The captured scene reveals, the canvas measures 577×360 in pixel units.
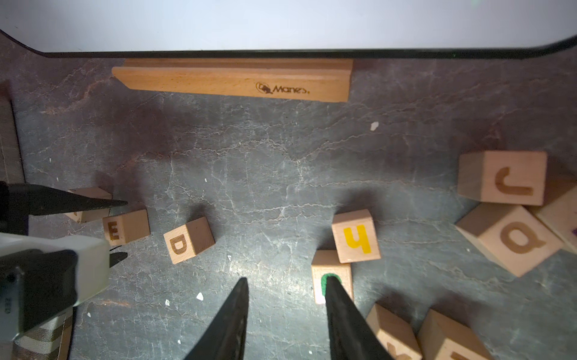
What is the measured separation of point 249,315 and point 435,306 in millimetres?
166

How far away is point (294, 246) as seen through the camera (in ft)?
0.626

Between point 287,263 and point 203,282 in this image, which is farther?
point 203,282

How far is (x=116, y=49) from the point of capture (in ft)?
0.551

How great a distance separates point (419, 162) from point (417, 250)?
0.065 metres

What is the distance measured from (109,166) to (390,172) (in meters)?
0.321

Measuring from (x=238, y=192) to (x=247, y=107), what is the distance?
0.260 feet

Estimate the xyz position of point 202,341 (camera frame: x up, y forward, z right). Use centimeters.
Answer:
(-4.7, 6.2, -2.5)

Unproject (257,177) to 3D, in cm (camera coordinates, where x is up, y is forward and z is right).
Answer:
(-0.1, 19.8, -2.7)

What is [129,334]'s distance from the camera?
258 mm

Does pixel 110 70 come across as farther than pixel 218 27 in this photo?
Yes

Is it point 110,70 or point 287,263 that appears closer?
point 287,263

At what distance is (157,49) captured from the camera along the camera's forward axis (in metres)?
0.156

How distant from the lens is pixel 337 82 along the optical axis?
4.63 inches

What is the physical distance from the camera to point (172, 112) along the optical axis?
224 millimetres

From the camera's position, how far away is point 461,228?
14.4 centimetres

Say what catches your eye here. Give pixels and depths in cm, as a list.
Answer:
- green-lettered block (328, 263): 15.6 cm

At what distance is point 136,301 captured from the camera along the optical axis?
25.2 cm
